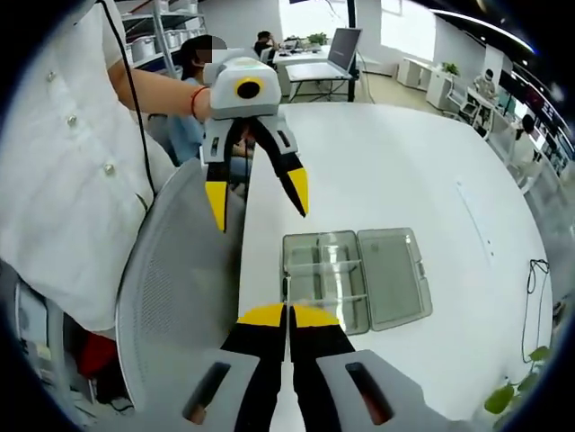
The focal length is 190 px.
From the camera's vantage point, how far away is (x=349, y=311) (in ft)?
0.844

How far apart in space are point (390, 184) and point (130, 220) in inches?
19.12

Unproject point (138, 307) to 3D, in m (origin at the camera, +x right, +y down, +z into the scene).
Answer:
(-0.192, 0.112, 0.167)

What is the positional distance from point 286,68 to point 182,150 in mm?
659

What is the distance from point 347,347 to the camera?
0.061m

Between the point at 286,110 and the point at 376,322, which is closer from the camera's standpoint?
the point at 376,322

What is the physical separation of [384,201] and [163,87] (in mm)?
483

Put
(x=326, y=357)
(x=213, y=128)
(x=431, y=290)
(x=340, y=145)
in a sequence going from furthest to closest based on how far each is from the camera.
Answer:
(x=340, y=145), (x=431, y=290), (x=213, y=128), (x=326, y=357)

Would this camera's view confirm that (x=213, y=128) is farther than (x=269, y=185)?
No

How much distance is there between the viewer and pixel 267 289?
0.291m

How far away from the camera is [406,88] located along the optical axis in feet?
9.288

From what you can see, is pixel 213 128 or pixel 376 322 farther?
pixel 376 322

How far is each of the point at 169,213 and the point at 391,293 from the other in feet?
1.175

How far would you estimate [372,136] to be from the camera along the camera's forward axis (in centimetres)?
50.1

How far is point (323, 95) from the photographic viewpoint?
229.6 cm

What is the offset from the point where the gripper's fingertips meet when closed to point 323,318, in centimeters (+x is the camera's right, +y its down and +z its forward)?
(1.5, -1.0, -3.7)

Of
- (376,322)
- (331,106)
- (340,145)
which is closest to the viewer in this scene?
(376,322)

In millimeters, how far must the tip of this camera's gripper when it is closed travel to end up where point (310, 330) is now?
49

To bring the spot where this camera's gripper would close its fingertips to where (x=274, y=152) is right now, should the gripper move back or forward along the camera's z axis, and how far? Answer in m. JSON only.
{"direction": "forward", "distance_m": 0.074}

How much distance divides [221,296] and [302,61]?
2.146 metres

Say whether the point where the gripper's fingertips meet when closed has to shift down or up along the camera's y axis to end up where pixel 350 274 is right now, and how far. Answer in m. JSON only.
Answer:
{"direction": "down", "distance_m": 0.026}

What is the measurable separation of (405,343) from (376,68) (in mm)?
5193

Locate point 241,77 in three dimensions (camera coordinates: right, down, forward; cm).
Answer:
(-4.3, -12.9, 13.4)

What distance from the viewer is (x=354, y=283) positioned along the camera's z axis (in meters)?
0.275

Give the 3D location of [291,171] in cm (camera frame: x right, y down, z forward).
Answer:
(0.3, -4.9, 18.7)

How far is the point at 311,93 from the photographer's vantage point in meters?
2.390

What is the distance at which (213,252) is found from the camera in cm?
30.9
